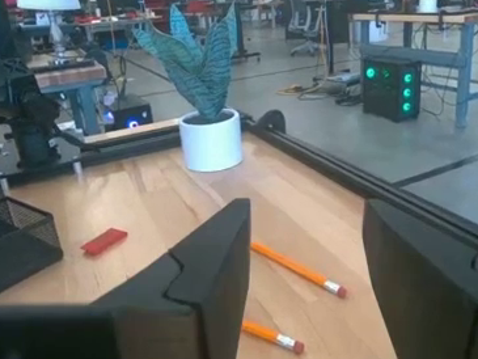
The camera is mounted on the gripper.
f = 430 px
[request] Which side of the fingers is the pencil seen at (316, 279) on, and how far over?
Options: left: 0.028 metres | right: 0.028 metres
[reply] right: 0.028 metres
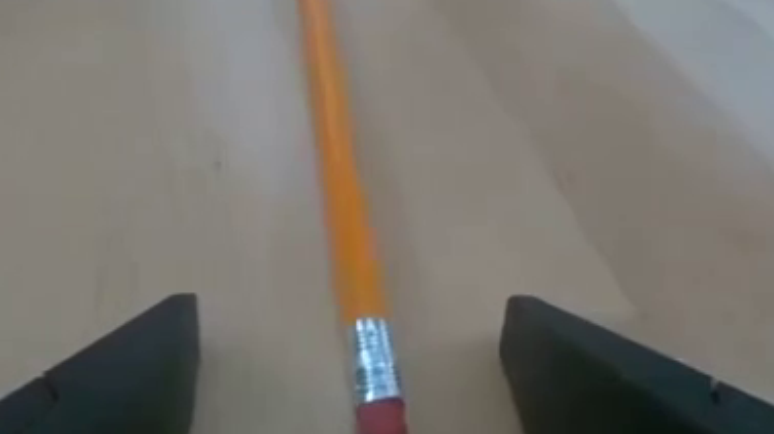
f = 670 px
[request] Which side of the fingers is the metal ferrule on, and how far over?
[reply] Right: 0.002 metres
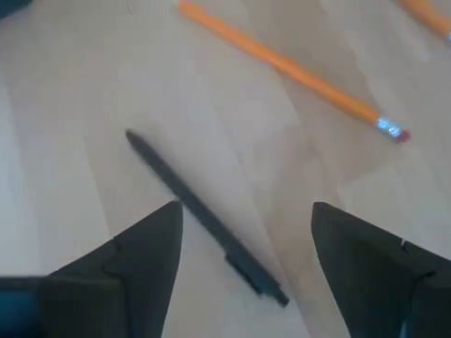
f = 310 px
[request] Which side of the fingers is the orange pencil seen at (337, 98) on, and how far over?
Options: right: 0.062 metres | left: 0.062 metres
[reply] right: 0.062 metres
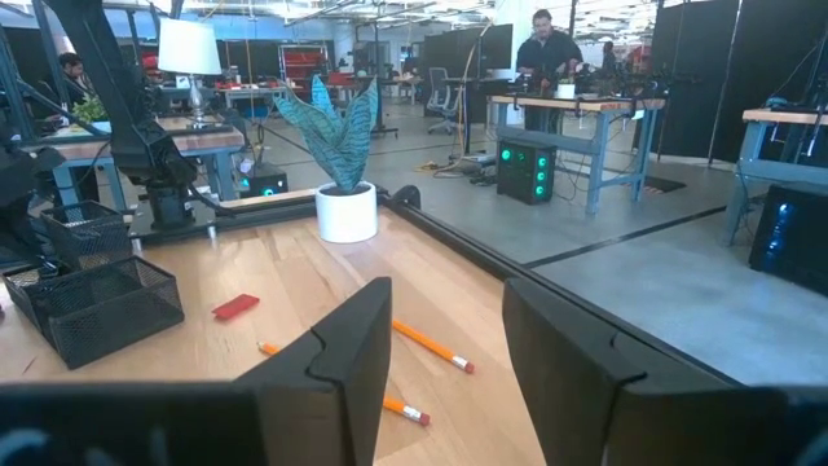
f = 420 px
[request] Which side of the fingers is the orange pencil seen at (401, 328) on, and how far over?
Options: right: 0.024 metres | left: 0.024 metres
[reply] left: 0.024 metres
